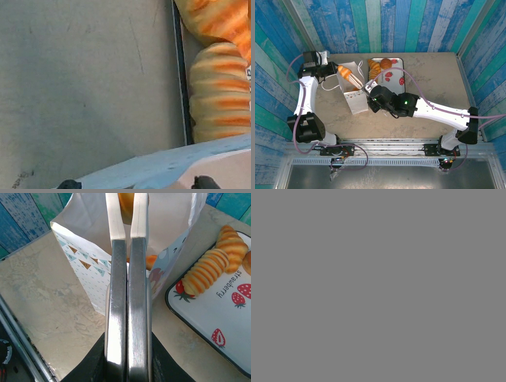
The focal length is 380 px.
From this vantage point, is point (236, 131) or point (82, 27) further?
point (82, 27)

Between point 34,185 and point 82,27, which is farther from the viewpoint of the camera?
point 82,27

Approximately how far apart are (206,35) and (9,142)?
219 mm

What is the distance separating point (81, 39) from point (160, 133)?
123mm

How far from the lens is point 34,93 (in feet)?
1.142

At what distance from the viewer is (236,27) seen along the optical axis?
1.289ft

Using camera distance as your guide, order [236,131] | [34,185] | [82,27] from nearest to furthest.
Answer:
[34,185]
[236,131]
[82,27]

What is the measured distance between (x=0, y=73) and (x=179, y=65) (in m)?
0.177

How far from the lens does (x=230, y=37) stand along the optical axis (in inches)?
15.44

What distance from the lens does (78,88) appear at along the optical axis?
36.5 centimetres

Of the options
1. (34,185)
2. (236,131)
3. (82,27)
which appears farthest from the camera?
(82,27)

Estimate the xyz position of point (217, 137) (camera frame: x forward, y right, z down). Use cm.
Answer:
(35.8, 8.6, 3.9)

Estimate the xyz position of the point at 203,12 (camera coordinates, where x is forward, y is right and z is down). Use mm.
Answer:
(387, 81, -85)

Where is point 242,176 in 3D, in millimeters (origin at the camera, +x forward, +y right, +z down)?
(240, 73, 51)

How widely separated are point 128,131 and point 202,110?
7.4 cm

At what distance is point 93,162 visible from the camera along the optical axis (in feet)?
1.156

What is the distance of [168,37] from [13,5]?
16.8 centimetres

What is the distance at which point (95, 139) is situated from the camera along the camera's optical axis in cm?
35.8

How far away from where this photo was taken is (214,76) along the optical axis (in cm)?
36.5

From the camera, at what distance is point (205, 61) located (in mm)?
371

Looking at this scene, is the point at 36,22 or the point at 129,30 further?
the point at 129,30

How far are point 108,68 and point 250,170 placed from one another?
190mm

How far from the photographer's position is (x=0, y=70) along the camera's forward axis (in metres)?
0.342
